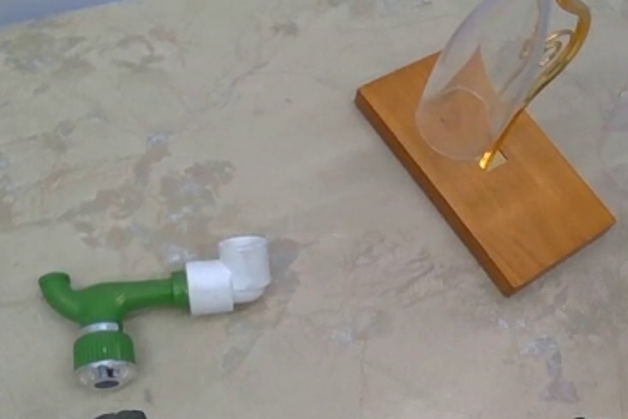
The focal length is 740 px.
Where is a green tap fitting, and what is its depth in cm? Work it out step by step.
Position in the image: (98, 304)
Edges: (113, 281), (114, 388)
Apparent size = sqrt((114 - 113)^2 + (388 - 281)^2) = 107 px
Physical size: about 7.3 cm
Distance from the camera = focal length * physical size / apparent size = 740 * 7.3 / 107 = 50.5 cm
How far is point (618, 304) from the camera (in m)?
0.609
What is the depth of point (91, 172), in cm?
55.0
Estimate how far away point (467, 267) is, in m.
0.591
